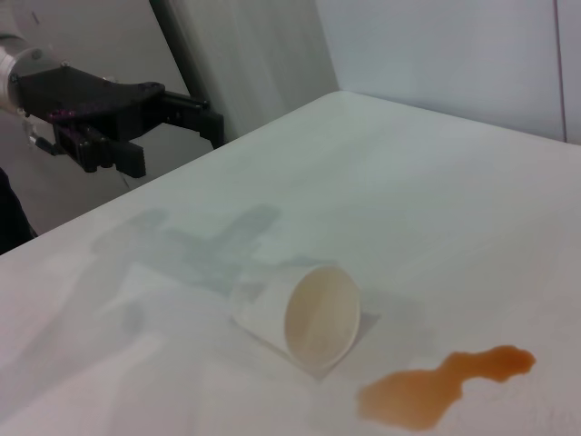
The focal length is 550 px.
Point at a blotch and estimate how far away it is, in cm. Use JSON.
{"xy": [446, 386], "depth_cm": 36.1}
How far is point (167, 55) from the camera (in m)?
1.81
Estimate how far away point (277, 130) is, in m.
0.86
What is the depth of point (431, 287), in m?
0.45
